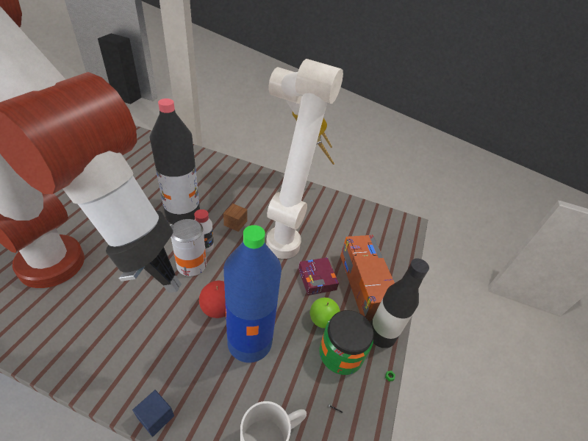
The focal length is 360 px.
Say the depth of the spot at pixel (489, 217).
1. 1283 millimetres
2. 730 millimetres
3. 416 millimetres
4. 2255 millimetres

4. 2255 millimetres

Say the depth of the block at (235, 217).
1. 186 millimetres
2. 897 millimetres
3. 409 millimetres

2. 897 millimetres

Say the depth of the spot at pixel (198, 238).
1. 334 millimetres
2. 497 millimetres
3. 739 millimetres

3. 739 millimetres

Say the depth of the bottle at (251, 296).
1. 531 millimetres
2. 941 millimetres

1. 531 millimetres

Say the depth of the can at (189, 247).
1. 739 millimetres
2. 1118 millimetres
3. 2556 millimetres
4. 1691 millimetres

1. 739 millimetres

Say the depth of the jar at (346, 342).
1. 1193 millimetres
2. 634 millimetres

2. 634 millimetres

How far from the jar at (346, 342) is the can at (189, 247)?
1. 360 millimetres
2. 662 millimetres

1. 360 millimetres

